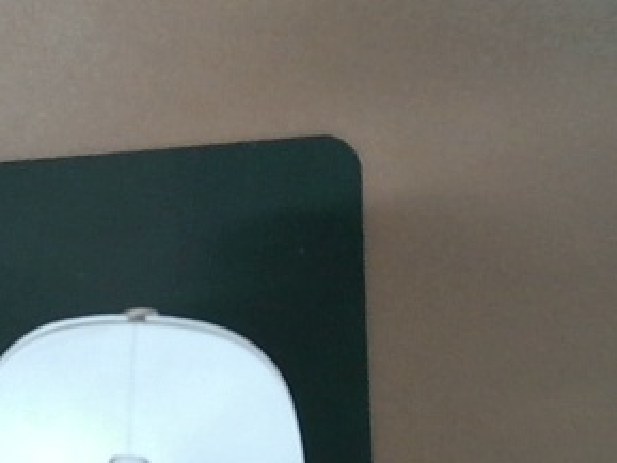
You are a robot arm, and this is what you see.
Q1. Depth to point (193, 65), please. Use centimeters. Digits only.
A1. 23.3

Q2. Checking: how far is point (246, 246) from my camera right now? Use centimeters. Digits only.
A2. 24.4

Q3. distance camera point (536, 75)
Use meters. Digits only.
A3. 0.242

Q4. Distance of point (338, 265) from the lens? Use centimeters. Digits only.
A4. 24.7

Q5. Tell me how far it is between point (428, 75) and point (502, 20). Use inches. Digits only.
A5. 1.0

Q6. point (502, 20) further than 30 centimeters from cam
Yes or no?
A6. no

